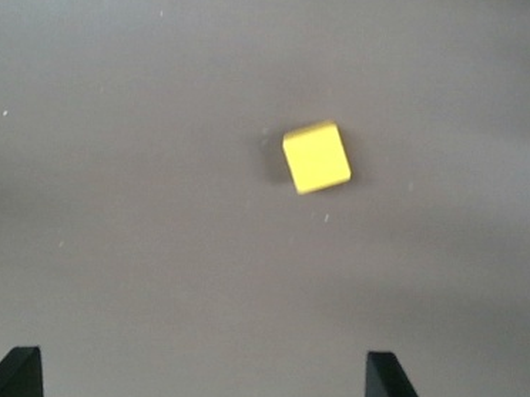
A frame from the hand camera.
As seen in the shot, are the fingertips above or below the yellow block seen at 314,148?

Below.

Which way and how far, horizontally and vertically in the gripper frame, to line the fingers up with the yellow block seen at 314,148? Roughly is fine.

Right by 7 cm / up by 4 cm.

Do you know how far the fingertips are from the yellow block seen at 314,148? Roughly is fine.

Approximately 35 cm.

